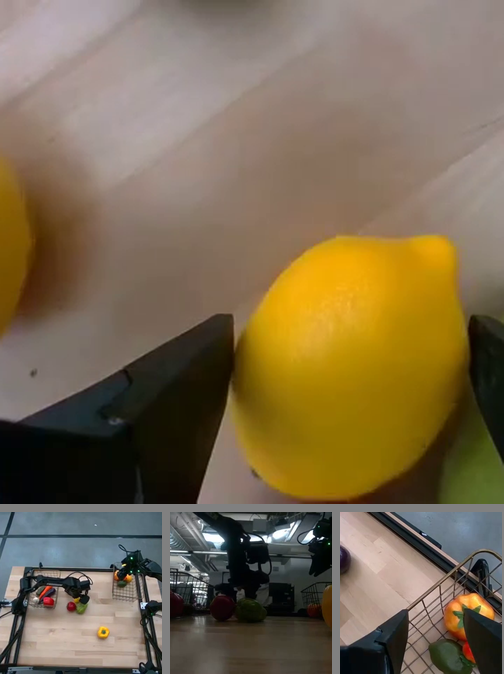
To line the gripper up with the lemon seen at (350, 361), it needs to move 1 millimeter to the right.
